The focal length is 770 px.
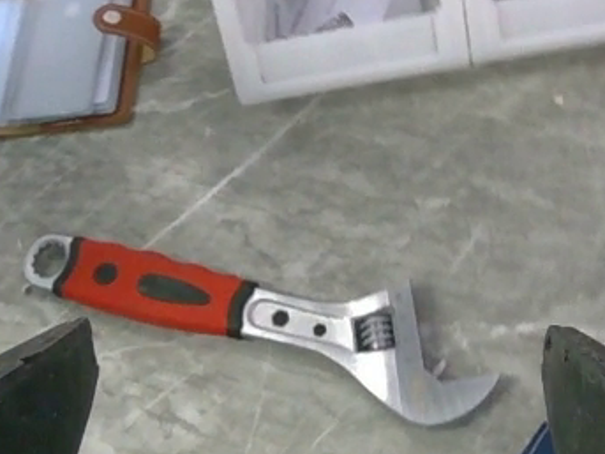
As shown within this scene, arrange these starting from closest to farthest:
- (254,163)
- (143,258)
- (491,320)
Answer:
(491,320) → (143,258) → (254,163)

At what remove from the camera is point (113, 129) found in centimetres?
45.6

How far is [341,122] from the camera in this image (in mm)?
419

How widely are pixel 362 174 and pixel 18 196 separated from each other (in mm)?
202

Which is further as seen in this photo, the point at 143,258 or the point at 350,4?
the point at 350,4

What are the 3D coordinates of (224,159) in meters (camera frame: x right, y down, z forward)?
(-0.042, -0.037, 0.427)

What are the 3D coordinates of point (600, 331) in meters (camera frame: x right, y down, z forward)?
(0.135, 0.047, 0.338)

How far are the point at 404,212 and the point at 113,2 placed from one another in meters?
0.23

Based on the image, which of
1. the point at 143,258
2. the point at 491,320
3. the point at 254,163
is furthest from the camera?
the point at 254,163

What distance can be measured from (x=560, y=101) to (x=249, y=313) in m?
0.19

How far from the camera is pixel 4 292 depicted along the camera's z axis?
427mm

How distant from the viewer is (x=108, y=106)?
45.3cm

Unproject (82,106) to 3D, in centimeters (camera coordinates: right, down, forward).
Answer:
(-12.8, -7.0, 45.5)

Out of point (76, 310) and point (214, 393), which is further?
point (76, 310)

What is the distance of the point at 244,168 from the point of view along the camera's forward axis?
0.42 m

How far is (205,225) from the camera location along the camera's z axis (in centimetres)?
41.3

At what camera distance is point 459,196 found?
38.3 cm

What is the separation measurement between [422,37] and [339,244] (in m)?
0.11

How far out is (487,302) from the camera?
356 mm

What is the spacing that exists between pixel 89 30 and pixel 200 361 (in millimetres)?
224

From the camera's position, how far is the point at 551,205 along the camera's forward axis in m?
0.37

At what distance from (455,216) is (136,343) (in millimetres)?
174

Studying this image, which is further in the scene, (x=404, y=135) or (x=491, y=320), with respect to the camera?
(x=404, y=135)
